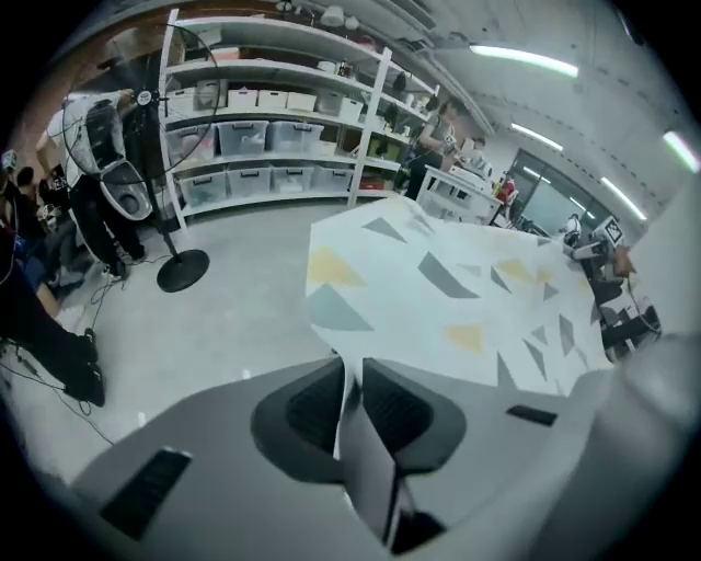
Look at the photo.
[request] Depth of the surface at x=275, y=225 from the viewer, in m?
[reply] 1.426 meters from the camera.
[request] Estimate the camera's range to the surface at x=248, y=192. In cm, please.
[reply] 133.8 centimeters from the camera.
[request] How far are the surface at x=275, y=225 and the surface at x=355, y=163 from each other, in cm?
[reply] Just about 120.1 centimeters.
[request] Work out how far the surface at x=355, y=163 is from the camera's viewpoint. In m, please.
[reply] 1.754 meters.
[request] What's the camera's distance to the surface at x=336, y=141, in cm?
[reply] Estimated at 189.3 centimeters.
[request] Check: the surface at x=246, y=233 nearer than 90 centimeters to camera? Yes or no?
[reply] no
